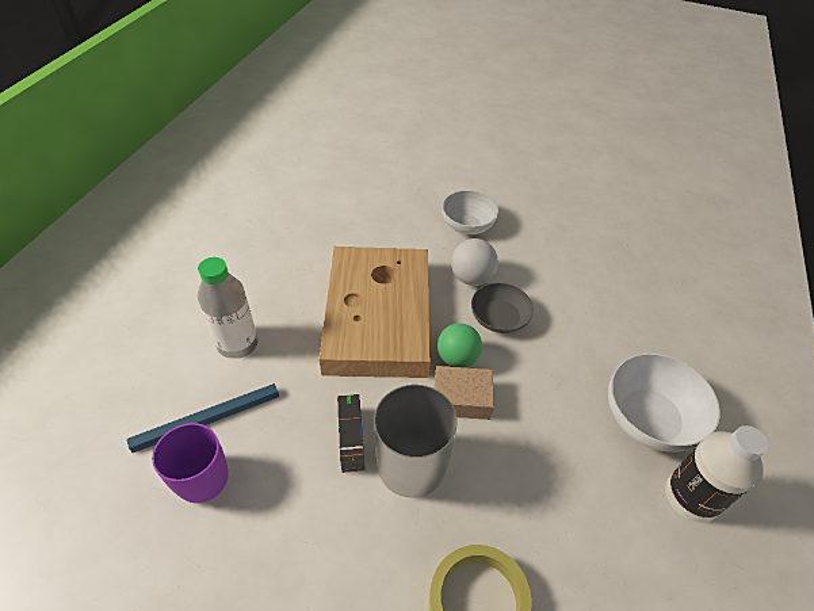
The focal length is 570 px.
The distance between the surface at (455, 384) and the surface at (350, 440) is 14 cm.
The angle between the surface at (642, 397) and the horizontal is 0°.
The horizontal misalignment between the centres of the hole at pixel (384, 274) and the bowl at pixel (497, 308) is 17 cm.
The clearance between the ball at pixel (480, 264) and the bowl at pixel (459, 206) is 4 cm.
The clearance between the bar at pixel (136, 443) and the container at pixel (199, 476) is 3 cm.
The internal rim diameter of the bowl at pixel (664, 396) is 12 cm.
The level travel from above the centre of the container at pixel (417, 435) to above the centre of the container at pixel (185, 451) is 23 cm.
